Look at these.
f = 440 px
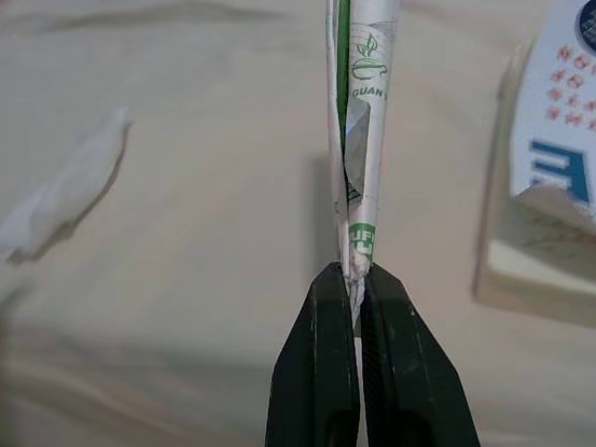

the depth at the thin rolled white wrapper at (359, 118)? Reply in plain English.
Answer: It's 120 mm away.
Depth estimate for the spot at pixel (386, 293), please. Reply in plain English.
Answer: Around 85 mm.
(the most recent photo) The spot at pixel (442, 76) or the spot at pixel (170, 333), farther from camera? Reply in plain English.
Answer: The spot at pixel (442, 76) is farther.
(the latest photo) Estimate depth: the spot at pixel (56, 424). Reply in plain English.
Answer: The depth is 267 mm.
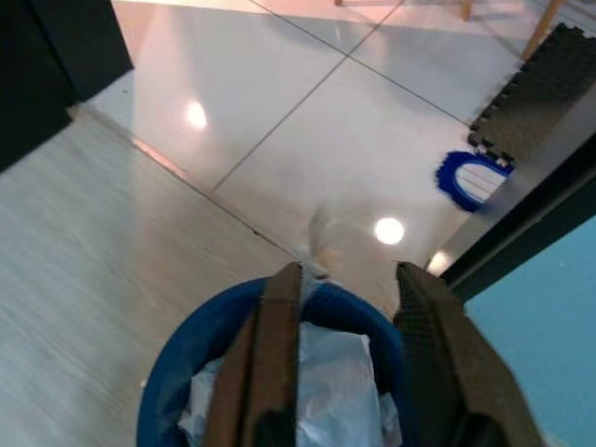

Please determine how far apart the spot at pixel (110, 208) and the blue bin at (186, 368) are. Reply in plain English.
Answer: Straight line: 468 mm.
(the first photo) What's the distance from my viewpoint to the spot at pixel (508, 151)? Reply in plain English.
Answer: Its depth is about 208 mm.
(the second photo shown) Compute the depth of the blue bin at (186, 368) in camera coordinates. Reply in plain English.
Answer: I'd estimate 495 mm.
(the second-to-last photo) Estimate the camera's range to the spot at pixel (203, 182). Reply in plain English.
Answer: Depth: 273 mm.
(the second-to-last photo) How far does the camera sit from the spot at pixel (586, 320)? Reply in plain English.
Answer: Estimated at 173 mm.
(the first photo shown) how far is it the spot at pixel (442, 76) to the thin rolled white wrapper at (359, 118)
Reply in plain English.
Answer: 230 mm or so.
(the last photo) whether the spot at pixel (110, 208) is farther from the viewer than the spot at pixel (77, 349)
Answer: Yes
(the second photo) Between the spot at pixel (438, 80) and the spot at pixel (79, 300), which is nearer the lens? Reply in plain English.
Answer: Pretty sure it's the spot at pixel (79, 300).
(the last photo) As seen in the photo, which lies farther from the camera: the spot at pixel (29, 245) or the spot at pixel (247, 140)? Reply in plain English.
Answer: The spot at pixel (247, 140), it's more distant.
